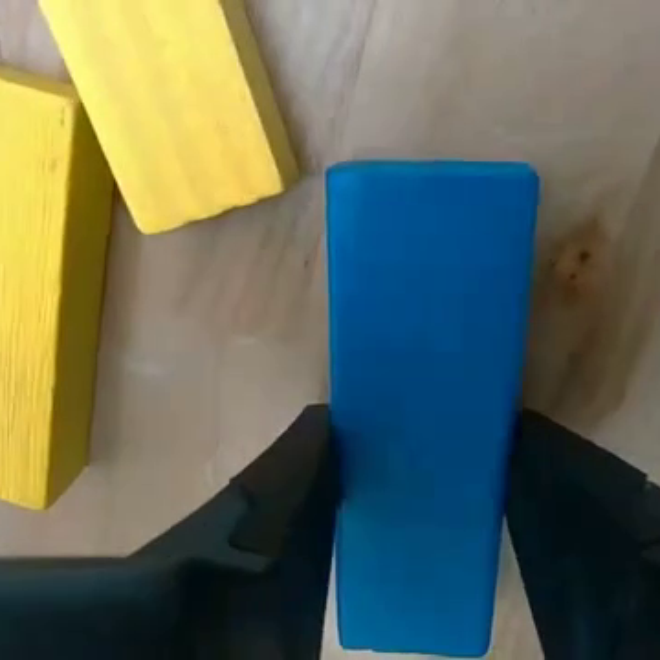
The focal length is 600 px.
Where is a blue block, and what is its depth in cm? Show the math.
Pixel: (429, 220)
Opposite edges: (330, 408), (517, 408)
Apparent size = 517 − 330 = 187 px
True size ≈ 2.8 cm
Depth = focal length × true size ÷ apparent size = 600 × 2.8 ÷ 187 = 9.0 cm
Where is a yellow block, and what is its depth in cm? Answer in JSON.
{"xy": [13, 176], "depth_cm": 8.5}
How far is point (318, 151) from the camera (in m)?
0.093
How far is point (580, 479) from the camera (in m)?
0.073
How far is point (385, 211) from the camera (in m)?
0.082
